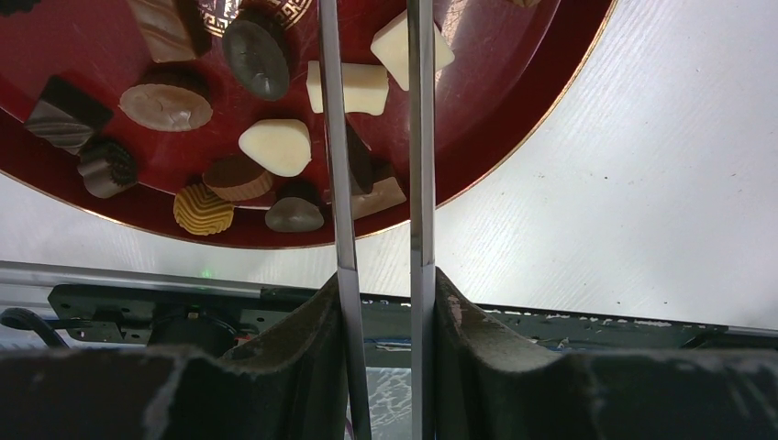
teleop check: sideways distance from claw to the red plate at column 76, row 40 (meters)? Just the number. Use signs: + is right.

-0.135

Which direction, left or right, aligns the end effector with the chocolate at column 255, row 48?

left

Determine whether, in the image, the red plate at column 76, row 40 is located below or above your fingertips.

above

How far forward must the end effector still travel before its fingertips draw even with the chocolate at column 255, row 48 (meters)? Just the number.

0.077

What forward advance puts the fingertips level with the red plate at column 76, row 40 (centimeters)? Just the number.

8.8

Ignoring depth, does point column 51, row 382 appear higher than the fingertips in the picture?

no

